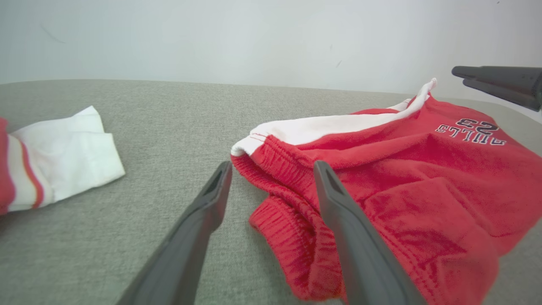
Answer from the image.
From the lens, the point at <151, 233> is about 0.110 metres away.
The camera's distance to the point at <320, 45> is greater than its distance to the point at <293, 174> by 0.319 metres.
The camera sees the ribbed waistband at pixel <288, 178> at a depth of 0.120 metres.
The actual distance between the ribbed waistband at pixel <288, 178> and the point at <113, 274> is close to 0.097 metres.
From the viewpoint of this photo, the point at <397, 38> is 0.459 metres away.
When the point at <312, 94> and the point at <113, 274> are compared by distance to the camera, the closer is the point at <113, 274>.
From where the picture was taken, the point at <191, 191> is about 0.132 metres away.
